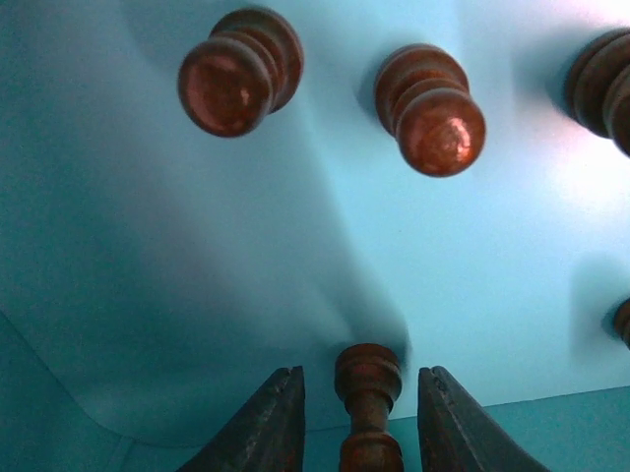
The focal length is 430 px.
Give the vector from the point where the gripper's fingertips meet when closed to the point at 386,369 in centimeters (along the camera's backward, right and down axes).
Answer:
(-0.4, 0.7, -0.3)

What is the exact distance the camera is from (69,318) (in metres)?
0.10

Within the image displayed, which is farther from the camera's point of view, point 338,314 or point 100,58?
point 338,314

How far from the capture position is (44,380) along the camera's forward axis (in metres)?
0.11

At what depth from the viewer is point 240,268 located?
9.5cm

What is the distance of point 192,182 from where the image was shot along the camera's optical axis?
85mm

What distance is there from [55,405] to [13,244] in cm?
4.5

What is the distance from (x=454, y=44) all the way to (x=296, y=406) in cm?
7.5

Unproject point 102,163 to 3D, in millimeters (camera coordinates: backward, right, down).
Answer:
(-85, -40, -14)

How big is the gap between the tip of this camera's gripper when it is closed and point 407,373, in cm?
1.9

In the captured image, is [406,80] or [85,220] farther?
[85,220]

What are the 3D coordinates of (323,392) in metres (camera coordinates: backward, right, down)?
(-0.113, 0.002, 0.042)

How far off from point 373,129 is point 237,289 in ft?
0.15

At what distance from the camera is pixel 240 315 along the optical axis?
10.2 cm

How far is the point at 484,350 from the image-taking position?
10.2cm

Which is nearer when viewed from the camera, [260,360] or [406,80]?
[406,80]

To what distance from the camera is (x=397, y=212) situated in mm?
85

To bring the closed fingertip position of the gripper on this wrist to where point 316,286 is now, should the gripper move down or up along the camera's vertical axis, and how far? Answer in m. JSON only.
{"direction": "up", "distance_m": 0.023}

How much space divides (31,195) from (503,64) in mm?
93

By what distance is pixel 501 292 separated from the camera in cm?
9.3

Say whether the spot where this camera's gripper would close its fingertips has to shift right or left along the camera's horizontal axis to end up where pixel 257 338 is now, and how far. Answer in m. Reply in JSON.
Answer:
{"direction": "left", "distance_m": 0.024}

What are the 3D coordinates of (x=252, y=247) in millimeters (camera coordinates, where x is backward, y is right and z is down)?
(-92, -13, 2)

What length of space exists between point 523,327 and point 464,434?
0.05m

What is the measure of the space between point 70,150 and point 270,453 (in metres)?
0.07

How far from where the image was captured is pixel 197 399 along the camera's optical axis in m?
0.12
